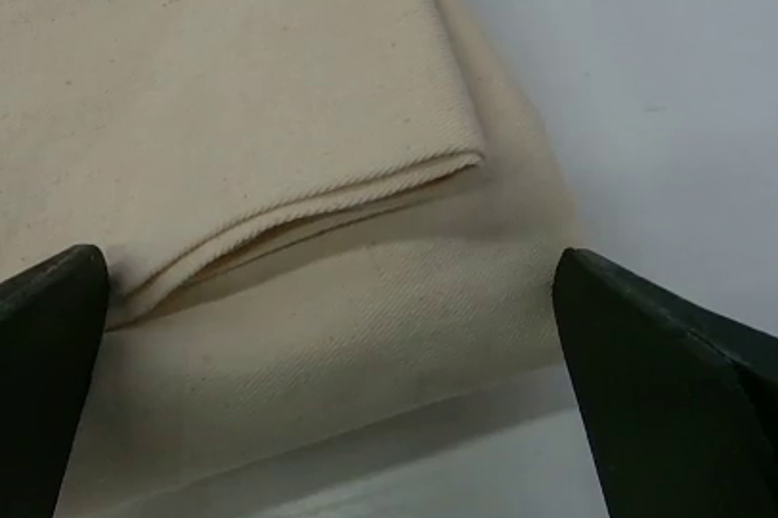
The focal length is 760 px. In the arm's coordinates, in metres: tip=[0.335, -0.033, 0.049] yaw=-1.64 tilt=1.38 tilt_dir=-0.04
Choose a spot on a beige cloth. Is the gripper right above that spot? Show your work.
Beige cloth: pixel (115, 8)
Spot straight below the gripper: (315, 254)
Offset right in the picture ≈ -0.046 m
Offset up in the picture ≈ 0.059 m
Picture right, in the arm's axes = (cos(yaw), sin(yaw)) = (cos(-1.64), sin(-1.64)) = (-0.069, -0.998)
Picture up, in the arm's axes = (-sin(yaw), cos(yaw)) = (0.998, -0.069)
Move = offset right × picture right + offset up × picture up = -0.046 × (-0.069, -0.998) + 0.059 × (0.998, -0.069) = (0.062, 0.042) m
New position = tip + move = (0.335, -0.033) + (0.062, 0.042) = (0.397, 0.009) m
Length of the move = √(0.062² + 0.042²) = 0.075 m
Lined up (within 0.02 m)? 0.075 ≥ 0.02, so no
